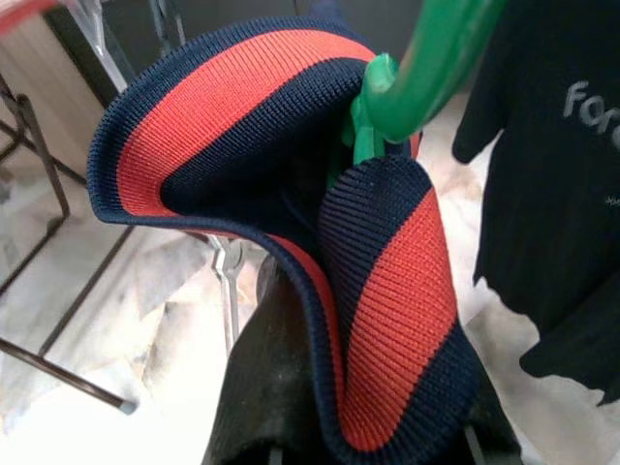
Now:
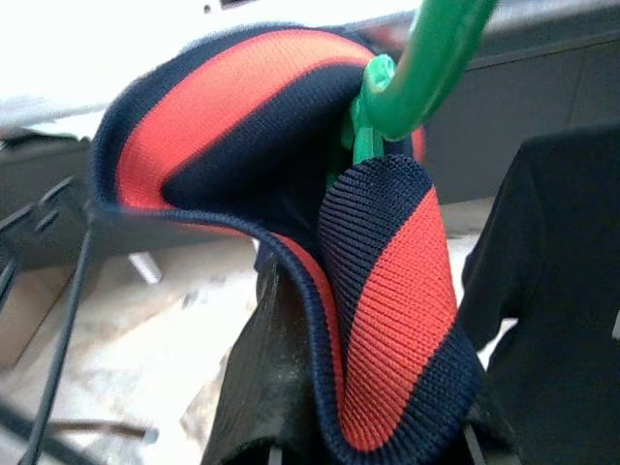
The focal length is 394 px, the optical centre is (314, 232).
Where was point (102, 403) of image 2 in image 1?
hidden
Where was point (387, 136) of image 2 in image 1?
on the gripper
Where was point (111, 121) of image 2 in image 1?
on the gripper
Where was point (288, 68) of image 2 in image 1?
moved
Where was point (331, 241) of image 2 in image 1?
on the gripper
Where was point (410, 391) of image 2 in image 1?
on the gripper
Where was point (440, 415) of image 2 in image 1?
on the gripper
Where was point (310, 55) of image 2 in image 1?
moved
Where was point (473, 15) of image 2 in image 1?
on the gripper
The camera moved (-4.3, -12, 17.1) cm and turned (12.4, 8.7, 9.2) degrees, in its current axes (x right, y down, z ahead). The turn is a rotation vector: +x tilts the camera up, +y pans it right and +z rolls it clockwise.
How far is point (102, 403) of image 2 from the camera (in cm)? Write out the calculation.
Match in image 1: hidden, so can't triangulate
Estimated depth ≈ 93.0 cm
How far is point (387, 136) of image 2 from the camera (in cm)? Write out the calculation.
Match in image 1: it moves with the camera, so can't triangulate
Estimated depth ≈ 7.0 cm
